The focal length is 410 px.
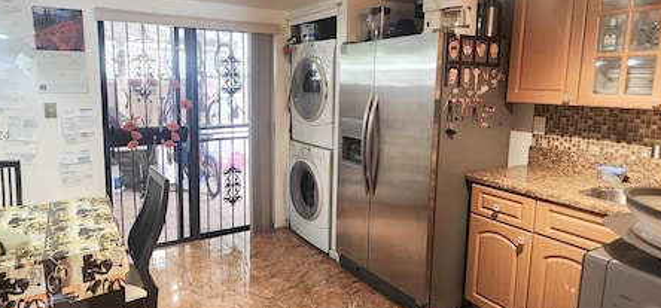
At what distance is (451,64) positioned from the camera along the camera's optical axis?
7.32 feet

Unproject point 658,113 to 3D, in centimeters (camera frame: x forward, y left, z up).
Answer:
(223, -165, 21)

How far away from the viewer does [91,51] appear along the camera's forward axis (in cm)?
276

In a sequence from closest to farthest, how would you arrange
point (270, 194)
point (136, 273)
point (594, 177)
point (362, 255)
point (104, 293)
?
point (104, 293), point (136, 273), point (594, 177), point (362, 255), point (270, 194)

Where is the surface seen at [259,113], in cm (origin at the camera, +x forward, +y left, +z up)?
(349, 62, 35)

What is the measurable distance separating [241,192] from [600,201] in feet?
8.94

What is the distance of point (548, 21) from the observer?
90.5 inches

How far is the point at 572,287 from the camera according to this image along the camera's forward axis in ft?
6.72

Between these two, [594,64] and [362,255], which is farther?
[362,255]

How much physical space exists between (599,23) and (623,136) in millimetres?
646

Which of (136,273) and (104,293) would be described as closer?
(104,293)

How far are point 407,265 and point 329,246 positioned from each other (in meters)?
0.91

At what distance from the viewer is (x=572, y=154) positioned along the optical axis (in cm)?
256

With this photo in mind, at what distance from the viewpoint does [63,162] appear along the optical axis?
2.77m

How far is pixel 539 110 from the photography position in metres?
2.67

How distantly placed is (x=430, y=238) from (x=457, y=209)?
0.82ft

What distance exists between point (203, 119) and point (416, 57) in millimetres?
1916

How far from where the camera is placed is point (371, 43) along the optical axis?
8.62 ft

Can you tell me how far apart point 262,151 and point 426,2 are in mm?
1854

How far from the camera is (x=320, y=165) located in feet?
10.7

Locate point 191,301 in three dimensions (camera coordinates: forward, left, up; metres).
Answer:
(2.59, 0.90, -0.94)

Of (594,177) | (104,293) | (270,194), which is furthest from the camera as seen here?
(270,194)

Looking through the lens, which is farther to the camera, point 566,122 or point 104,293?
point 566,122
